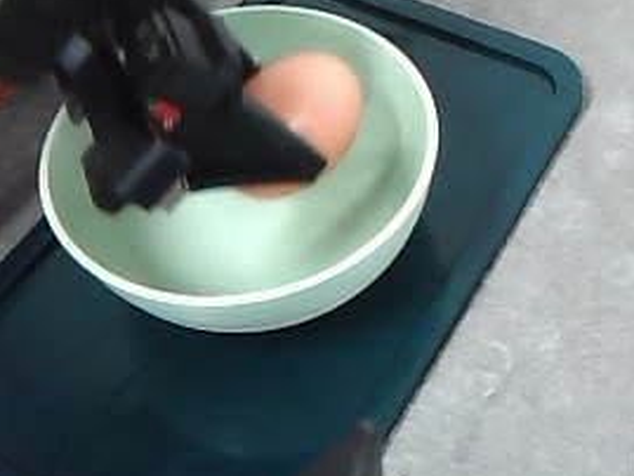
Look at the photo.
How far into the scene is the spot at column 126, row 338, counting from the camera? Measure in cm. 41 cm
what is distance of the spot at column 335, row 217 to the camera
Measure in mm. 414 mm
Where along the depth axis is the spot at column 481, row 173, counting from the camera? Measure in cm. 43 cm
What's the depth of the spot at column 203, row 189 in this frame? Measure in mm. 361 mm
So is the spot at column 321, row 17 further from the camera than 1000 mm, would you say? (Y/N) N
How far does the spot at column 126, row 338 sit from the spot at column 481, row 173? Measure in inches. 6 in
